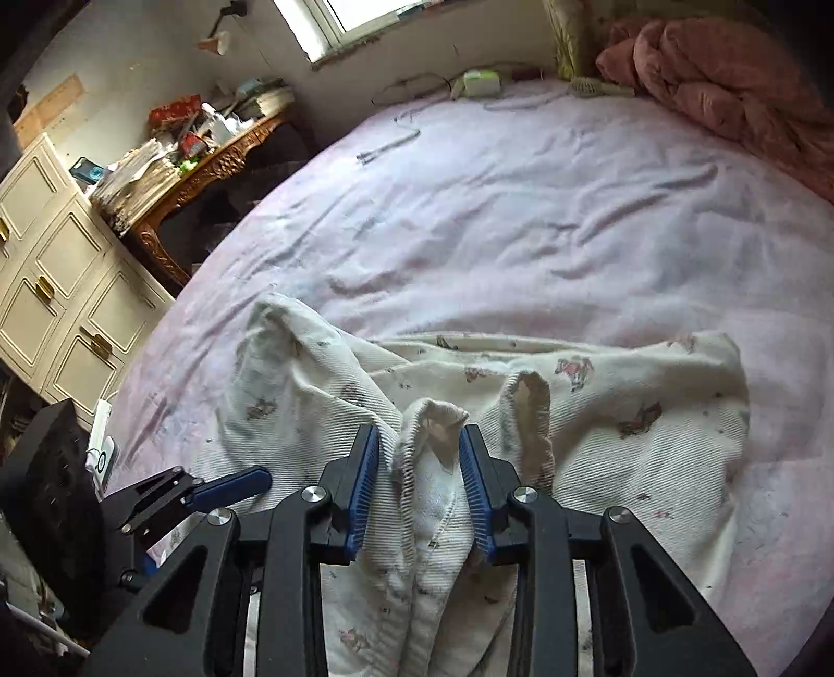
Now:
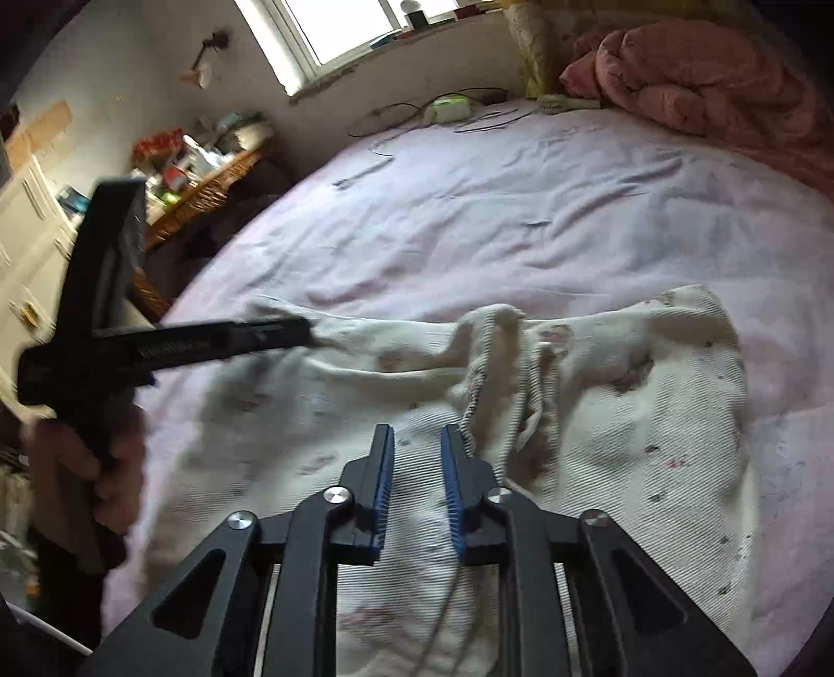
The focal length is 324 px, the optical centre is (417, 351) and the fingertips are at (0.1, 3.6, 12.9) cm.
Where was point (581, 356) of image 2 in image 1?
[595, 395]
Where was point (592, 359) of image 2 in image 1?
[606, 399]
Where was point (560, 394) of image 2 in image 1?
[566, 430]
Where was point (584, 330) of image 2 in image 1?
[604, 367]
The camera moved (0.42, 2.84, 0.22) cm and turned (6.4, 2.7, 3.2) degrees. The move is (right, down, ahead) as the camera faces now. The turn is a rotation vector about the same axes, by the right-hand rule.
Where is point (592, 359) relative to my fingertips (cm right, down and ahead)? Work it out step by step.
In image 1: (606, 399)
Lens distortion: too large to triangulate
Depth by eye ≈ 11.9 cm
Right of the camera ≈ 7.2 cm
Down from the camera ≈ 0.3 cm
From the fingertips = (right, down, depth) - fingertips = (7.2, 0.3, 11.9) - (0.1, 3.6, 12.9) = (7.1, -3.3, -1.0) cm
Is that point where the fingertips would close? no
